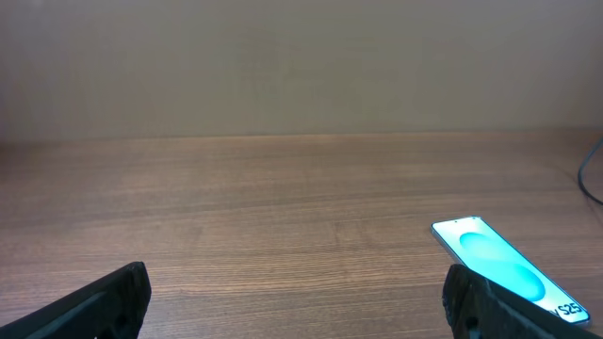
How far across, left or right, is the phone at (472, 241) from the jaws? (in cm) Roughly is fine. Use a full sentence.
To line the gripper up with the phone at (472, 241), it needs to move 19 centimeters to the right.
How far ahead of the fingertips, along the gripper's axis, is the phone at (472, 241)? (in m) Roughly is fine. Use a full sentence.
Ignoring sideways offset, the phone at (472, 241) is ahead of the fingertips along the gripper's axis by 0.20 meters.
